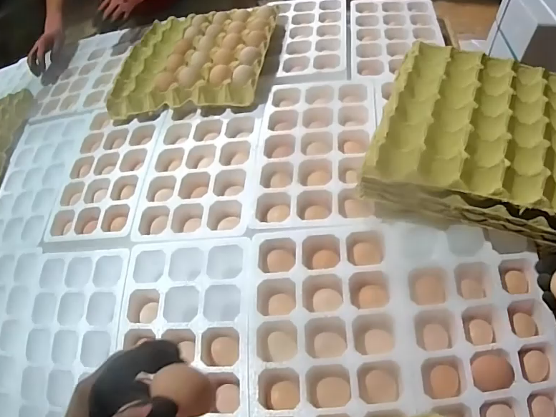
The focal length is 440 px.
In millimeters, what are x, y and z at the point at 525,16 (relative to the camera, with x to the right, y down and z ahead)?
(588, -503, 908)

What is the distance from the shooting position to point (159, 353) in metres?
0.304

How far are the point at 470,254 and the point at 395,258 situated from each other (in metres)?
0.094

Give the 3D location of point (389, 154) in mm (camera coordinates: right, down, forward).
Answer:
(134, -66, 521)

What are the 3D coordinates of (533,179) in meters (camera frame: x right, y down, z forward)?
(0.292, -0.037, 0.447)

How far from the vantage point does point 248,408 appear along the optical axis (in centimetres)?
44.8

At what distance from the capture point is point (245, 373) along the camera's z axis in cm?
47.2

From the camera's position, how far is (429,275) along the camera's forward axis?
0.500 meters

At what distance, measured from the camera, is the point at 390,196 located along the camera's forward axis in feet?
1.729

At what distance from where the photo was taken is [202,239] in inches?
23.42

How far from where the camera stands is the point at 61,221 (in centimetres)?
67.6

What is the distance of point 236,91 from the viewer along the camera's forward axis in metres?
0.721

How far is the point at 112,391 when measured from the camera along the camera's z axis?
0.287 meters
